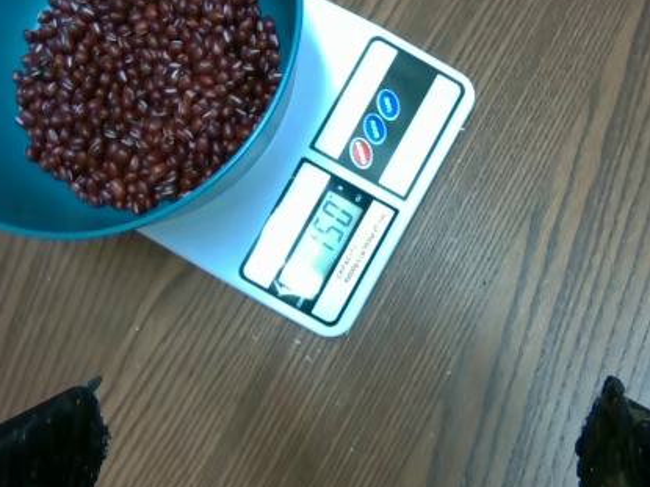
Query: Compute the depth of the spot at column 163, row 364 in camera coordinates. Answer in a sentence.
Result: The depth of the spot at column 163, row 364 is 27.2 cm.
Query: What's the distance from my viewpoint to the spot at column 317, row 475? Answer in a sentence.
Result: The camera is separated from the spot at column 317, row 475 by 25.8 cm.
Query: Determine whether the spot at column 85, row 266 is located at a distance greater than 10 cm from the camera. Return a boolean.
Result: true
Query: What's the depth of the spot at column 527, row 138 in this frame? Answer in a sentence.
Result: From the look of it, the spot at column 527, row 138 is 26.3 cm from the camera.
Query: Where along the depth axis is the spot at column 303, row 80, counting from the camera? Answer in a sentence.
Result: The spot at column 303, row 80 lies at roughly 25.8 cm from the camera.
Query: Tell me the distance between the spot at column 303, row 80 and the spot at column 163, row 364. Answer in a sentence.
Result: The estimated distance from the spot at column 163, row 364 to the spot at column 303, row 80 is 16.4 cm.
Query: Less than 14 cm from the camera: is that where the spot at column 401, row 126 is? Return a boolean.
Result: false
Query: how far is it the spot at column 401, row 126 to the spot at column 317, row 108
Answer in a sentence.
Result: In the real scene, the spot at column 401, row 126 and the spot at column 317, row 108 are separated by 4.4 cm, point to point.
